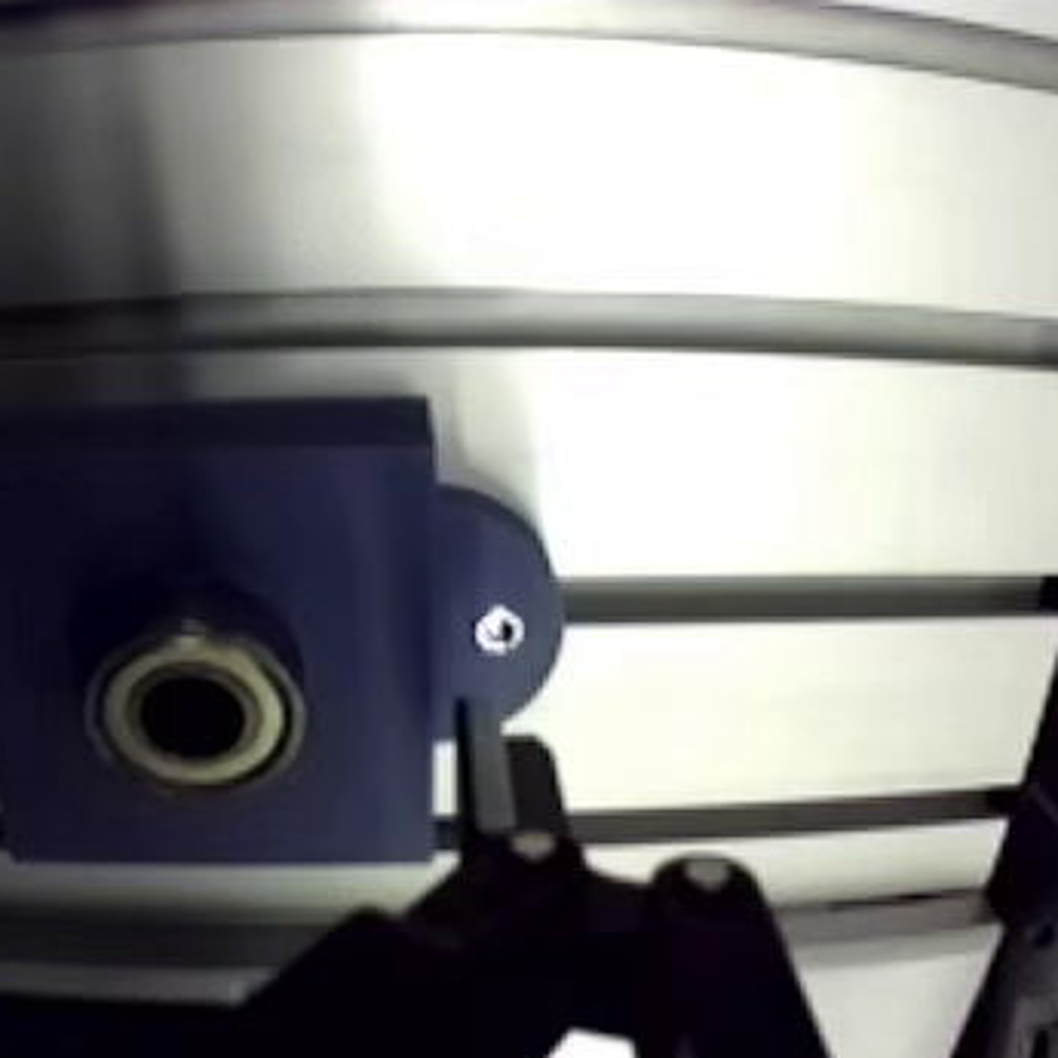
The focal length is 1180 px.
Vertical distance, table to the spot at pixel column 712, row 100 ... 0 cm
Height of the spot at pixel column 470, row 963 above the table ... 11 cm
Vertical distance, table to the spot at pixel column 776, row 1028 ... 11 cm
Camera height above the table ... 18 cm
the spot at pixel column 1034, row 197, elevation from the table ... 0 cm
